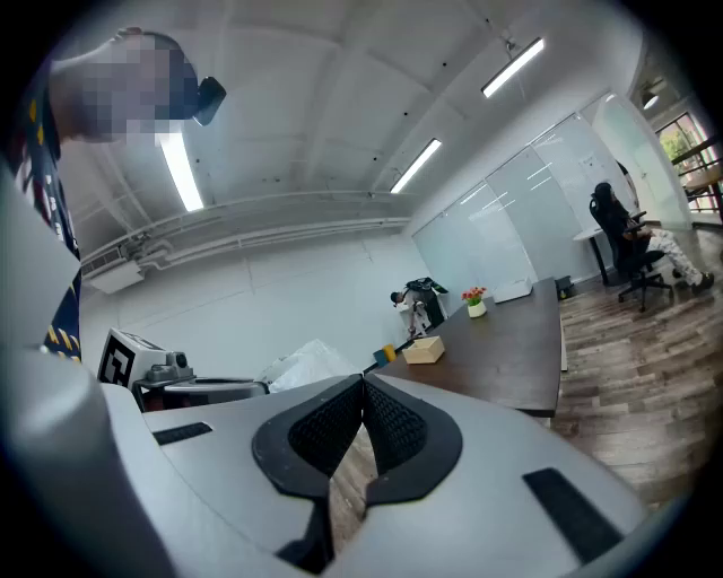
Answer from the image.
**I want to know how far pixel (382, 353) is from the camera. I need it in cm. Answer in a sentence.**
It's roughly 289 cm from the lens.

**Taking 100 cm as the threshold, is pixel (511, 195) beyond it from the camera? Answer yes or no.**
Yes.

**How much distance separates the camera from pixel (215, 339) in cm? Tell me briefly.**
About 197 cm.

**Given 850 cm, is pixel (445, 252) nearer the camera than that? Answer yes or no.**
Yes.

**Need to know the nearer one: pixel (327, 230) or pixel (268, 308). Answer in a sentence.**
Pixel (268, 308) is the nearer one.

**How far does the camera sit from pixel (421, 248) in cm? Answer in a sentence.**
I'd estimate 396 cm.

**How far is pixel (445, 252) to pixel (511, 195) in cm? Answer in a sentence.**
They're about 171 cm apart.

